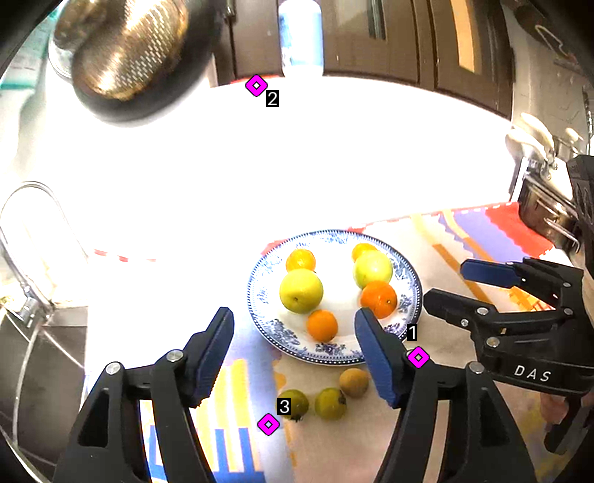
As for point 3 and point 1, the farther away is point 3.
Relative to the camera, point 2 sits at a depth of 23.0 centimetres.
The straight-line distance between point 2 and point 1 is 31.2 centimetres.
